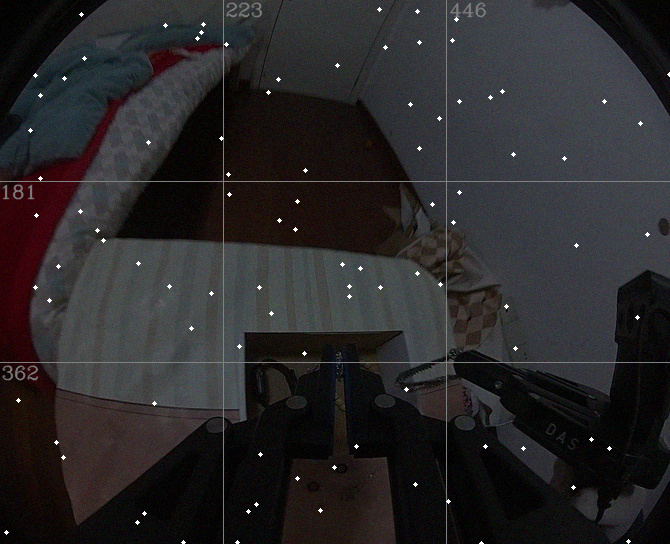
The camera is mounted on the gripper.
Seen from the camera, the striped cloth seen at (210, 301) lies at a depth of 0.29 m.
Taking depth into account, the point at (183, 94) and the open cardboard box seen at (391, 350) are 0.88 m apart.
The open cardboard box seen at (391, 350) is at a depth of 0.30 m.
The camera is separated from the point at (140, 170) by 0.36 m.
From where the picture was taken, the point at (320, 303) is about 0.34 m away.
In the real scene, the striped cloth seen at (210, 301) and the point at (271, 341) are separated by 0.11 m, point to point.
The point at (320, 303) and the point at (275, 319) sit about 0.07 m from each other.
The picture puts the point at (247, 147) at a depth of 1.14 m.
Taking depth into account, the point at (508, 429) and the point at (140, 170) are 1.31 m apart.
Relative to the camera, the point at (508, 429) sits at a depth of 0.67 m.
